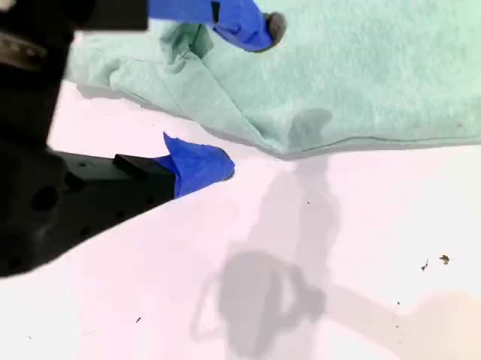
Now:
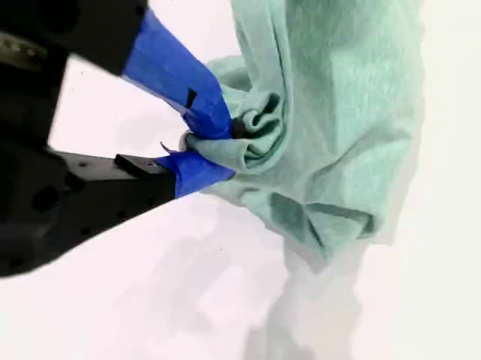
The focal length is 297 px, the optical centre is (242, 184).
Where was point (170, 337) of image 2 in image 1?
[123, 240]
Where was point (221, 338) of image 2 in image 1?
[165, 228]
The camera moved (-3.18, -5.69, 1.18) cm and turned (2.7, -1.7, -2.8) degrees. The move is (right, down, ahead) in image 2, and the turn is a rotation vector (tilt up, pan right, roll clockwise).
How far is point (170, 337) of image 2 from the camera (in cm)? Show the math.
In image 1: (123, 240)
Lens distortion: small
Corrected for the turn = (123, 240) rotated by (-2.7, 1.7, 2.8) degrees = (129, 248)
Shift in y = 248 - 337 = -89 px
Pixels from centre = 248 - 184 = 64 px
Depth = (focal length * move down - pixels from centre * move ahead) / shift = (297 * (-5.69) - 64 * 1.18) / (-89) = (-1689.93 - 75.52) / (-89) = -1765.45 / (-89) = 19.8 cm
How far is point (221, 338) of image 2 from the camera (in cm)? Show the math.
In image 1: (165, 228)
Lens distortion: small
Corrected for the turn = (165, 228) rotated by (-2.7, 1.7, 2.8) degrees = (171, 238)
Shift in y = 238 - 338 = -100 px
Pixels from centre = 238 - 184 = 54 px
Depth = (focal length * move down - pixels from centre * move ahead) / shift = (297 * (-5.69) - 54 * 1.18) / (-100) = (-1689.93 - 63.72) / (-100) = -1753.65 / (-100) = 17.5 cm
